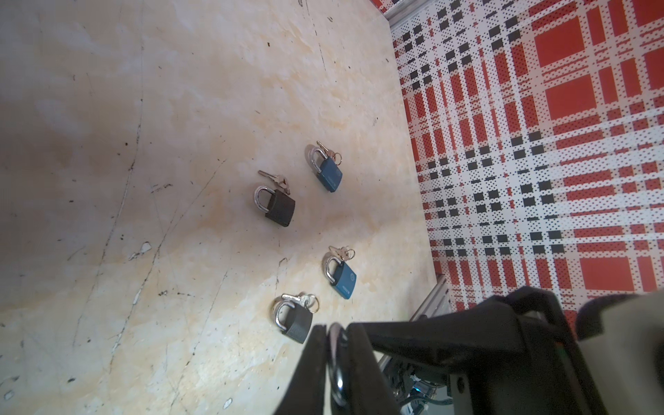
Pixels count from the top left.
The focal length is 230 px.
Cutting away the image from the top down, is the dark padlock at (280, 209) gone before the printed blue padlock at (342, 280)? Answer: Yes
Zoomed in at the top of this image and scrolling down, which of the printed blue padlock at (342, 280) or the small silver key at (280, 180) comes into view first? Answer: The small silver key
